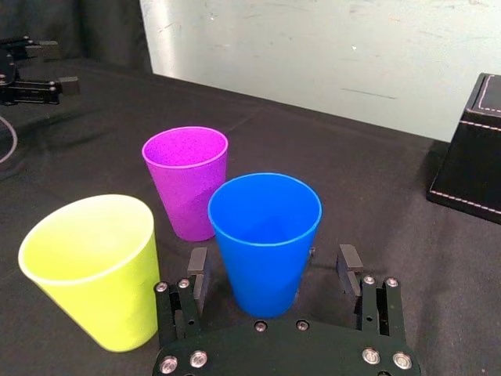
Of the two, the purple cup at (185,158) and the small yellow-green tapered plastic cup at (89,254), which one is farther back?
the purple cup
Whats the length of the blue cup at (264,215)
85 mm
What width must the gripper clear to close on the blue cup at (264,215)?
55 mm
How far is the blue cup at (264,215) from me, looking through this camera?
216 mm
